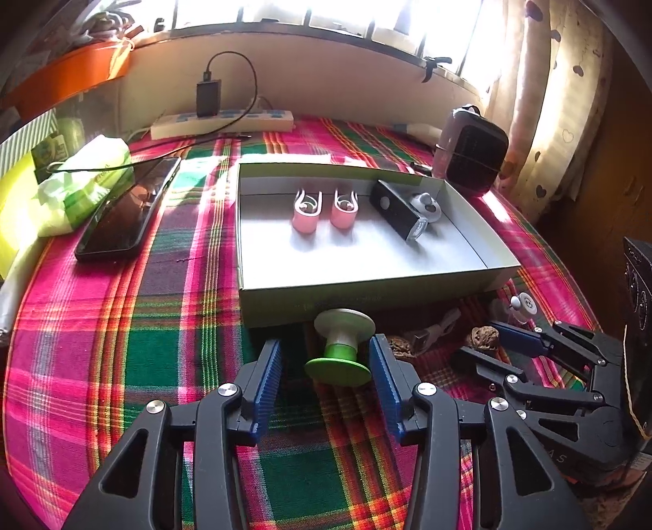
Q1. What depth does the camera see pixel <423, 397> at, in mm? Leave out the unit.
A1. 72

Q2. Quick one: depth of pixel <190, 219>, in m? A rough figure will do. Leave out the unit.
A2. 0.19

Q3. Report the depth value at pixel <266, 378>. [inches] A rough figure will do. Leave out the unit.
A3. 3

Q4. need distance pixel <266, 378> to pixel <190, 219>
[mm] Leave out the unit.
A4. 167

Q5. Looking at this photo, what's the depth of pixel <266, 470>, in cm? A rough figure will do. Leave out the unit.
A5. 9

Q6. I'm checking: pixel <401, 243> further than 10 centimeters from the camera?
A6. yes

